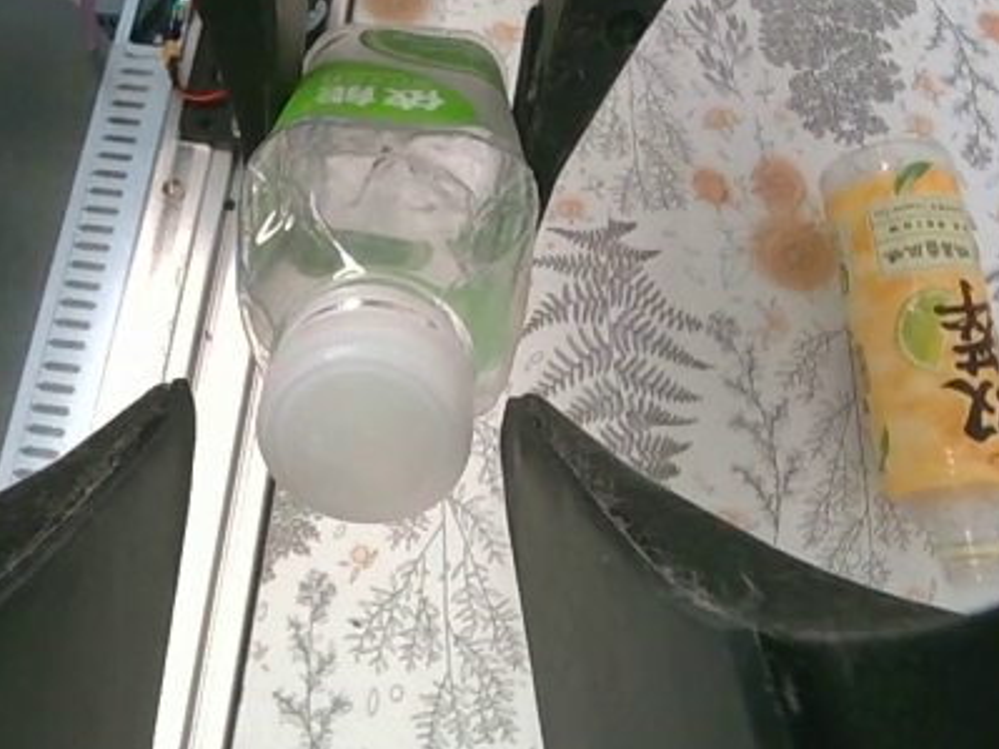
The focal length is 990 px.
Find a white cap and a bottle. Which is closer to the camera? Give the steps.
White cap: at (366, 404), depth: about 14.1 cm
Bottle: at (389, 191), depth: about 17.5 cm
Depths: 14.1 < 17.5
Closer to the camera: white cap
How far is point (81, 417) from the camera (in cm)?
48.3
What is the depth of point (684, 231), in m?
0.532
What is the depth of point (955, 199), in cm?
47.7
